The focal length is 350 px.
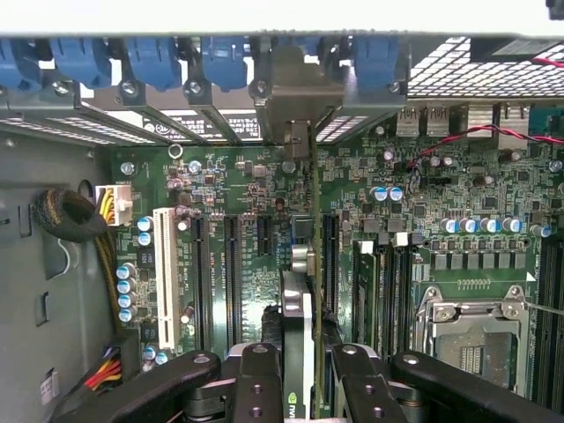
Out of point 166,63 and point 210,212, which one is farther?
point 210,212

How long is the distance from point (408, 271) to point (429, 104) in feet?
0.336

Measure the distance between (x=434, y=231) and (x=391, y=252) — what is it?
3.2 centimetres

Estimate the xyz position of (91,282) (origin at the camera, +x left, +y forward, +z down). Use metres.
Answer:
(0.112, 0.203, 0.039)

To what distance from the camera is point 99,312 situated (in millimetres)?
210

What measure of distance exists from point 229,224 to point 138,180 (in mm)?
63

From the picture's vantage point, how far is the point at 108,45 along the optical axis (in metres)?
0.099

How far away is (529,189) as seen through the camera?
0.221m

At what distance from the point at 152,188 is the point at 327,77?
0.147 m

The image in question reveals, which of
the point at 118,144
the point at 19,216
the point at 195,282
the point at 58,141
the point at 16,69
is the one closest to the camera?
the point at 16,69

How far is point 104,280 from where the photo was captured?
216mm

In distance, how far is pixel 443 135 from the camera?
20.1cm

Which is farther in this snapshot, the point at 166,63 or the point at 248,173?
the point at 248,173

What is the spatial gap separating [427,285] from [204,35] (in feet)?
0.683

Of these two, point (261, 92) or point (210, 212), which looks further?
point (210, 212)

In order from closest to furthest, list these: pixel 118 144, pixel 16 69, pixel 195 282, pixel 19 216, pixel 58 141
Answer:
pixel 16 69
pixel 19 216
pixel 58 141
pixel 118 144
pixel 195 282

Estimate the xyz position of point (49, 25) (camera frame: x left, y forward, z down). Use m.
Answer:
(0.044, 0.066, -0.036)

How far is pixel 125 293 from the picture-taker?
0.709 feet

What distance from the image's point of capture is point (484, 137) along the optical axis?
0.626ft

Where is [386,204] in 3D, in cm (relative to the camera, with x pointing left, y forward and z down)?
(-6.7, 22.0, -0.7)

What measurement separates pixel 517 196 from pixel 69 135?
260 mm

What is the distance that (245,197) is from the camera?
0.715 feet

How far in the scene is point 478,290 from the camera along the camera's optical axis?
0.740ft
